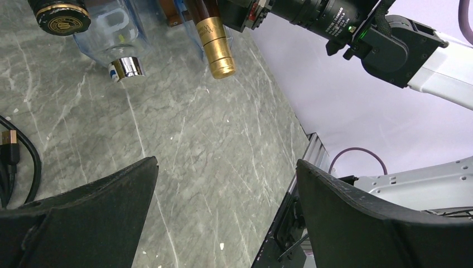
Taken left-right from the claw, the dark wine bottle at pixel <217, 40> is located 1.6 cm left.
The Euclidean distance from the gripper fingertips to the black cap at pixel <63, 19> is 13.1 cm.
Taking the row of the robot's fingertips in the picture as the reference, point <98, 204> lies below it.
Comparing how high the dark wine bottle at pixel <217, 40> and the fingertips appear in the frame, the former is higher.
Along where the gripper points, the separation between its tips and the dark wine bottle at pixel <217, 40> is 16.8 cm.
